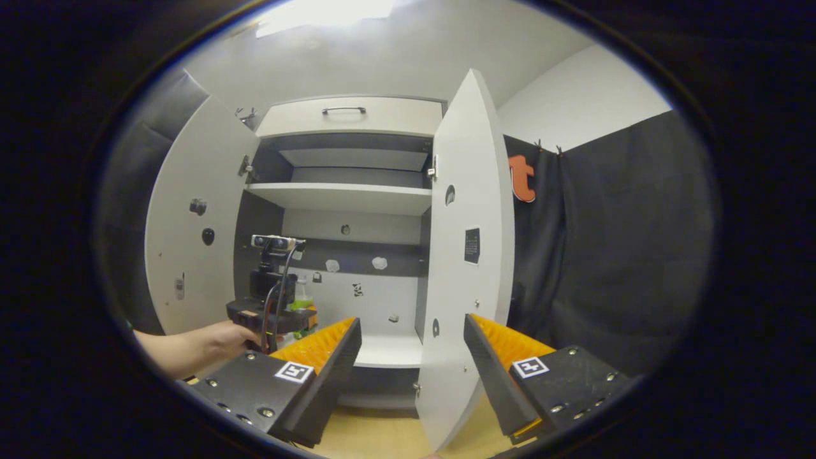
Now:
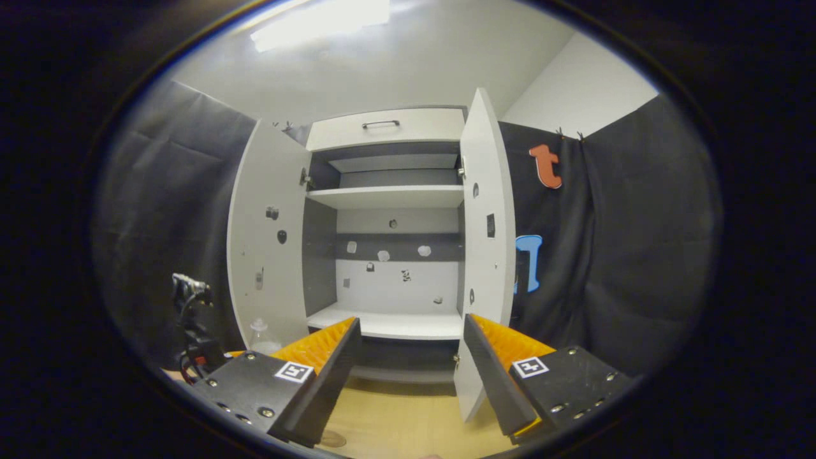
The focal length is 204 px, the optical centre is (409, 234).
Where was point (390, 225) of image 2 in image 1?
[342, 231]
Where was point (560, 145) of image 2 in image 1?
[538, 157]
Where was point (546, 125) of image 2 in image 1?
[524, 136]
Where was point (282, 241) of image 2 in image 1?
[207, 242]
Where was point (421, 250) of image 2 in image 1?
[375, 262]
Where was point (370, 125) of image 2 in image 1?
[332, 111]
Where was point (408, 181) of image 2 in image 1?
[367, 181]
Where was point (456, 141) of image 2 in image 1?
[429, 137]
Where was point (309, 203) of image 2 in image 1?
[248, 198]
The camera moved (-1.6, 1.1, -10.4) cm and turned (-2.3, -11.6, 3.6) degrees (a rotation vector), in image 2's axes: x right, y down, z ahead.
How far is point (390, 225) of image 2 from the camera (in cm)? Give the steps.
In image 1: (342, 231)
Lens distortion: small
Corrected for the turn = (342, 231) rotated by (2.3, 11.6, -3.6) degrees = (385, 226)
Shift in x = 385 − 390 = -5 px, too small to triangulate
Depth ≈ 78.8 cm
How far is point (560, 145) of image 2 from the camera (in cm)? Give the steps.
In image 1: (538, 157)
Lens distortion: too large to triangulate
Depth ≈ 82.1 cm
